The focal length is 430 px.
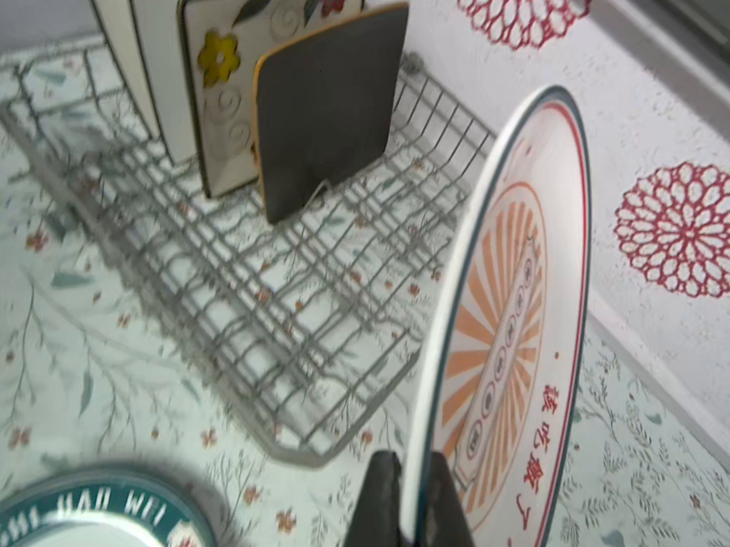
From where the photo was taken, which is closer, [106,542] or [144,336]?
[106,542]

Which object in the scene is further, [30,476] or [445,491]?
[30,476]

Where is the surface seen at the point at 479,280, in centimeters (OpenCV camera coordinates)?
(3.5, 0.2, 12.8)

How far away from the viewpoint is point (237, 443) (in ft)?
1.33

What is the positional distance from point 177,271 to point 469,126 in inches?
16.09

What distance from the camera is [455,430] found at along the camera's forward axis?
0.426 feet

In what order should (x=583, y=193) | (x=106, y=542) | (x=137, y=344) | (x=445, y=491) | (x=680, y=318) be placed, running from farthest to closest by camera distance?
(x=680, y=318) > (x=137, y=344) > (x=106, y=542) > (x=583, y=193) > (x=445, y=491)

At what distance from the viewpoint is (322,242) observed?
0.52 meters

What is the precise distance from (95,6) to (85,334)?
0.28m

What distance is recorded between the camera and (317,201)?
54.4 cm

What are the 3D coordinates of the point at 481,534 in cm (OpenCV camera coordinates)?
(4.3, 8.8, 16.0)

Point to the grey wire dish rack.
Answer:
[266,338]

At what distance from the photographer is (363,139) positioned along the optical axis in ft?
1.73

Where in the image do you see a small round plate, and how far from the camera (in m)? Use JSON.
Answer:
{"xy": [518, 292], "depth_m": 0.157}

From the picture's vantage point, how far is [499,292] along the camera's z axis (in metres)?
0.14

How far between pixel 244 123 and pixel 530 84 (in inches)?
14.20

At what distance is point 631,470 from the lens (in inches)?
19.76

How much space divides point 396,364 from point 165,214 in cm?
29.0

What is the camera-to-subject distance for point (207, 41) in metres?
0.36
